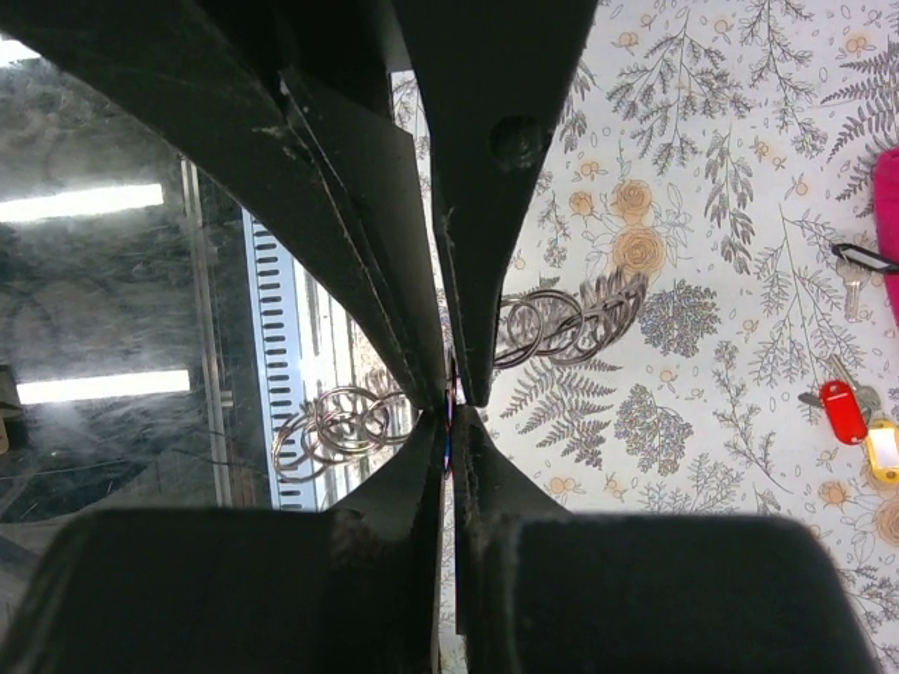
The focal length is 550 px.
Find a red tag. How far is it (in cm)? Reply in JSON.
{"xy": [840, 406], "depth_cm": 40.6}
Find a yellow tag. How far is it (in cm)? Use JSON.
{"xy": [878, 438], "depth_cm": 40.7}
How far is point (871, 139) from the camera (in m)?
0.397
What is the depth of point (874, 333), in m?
0.407
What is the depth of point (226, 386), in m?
0.468
